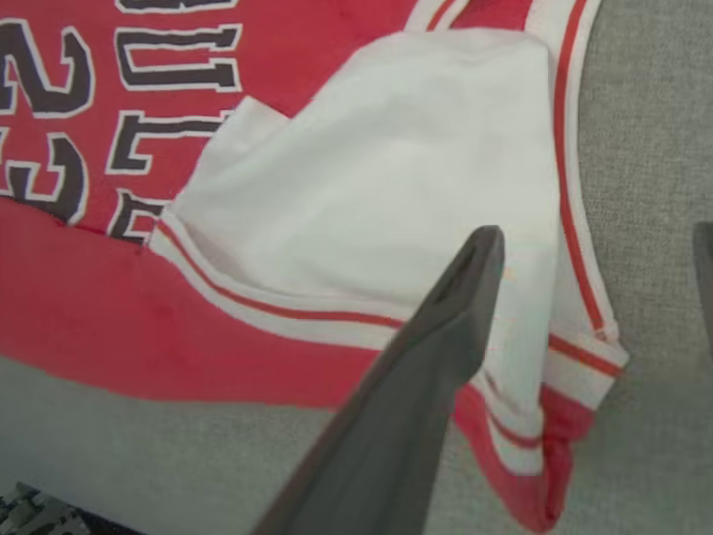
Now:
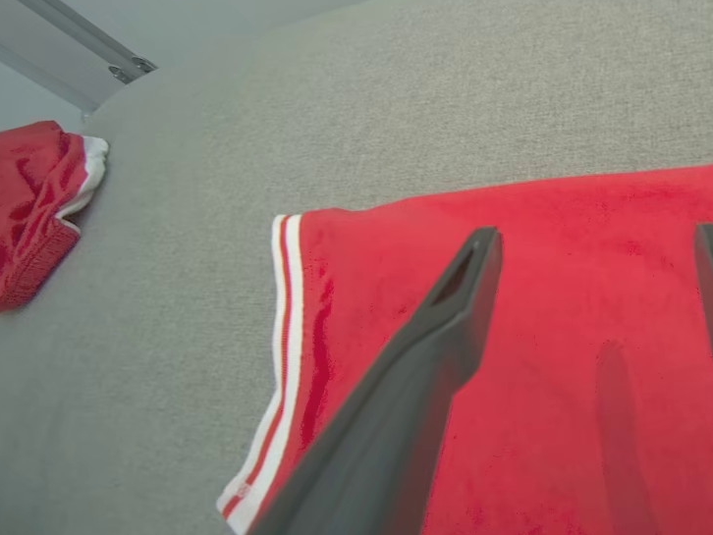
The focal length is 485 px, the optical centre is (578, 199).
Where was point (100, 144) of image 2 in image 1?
out of view
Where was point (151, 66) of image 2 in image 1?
out of view
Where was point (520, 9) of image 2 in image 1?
out of view
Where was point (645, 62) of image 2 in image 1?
out of view
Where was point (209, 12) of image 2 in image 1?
out of view
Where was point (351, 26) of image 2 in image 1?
out of view
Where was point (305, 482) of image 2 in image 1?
on the gripper
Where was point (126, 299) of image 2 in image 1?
out of view
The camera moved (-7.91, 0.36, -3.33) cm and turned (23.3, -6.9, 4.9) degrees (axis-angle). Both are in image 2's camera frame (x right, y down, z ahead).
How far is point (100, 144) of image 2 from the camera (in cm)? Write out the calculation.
In image 1: out of view, so can't triangulate
Estimated depth ≈ 45.5 cm
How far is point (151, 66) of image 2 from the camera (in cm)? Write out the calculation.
In image 1: out of view, so can't triangulate
Estimated depth ≈ 96.8 cm
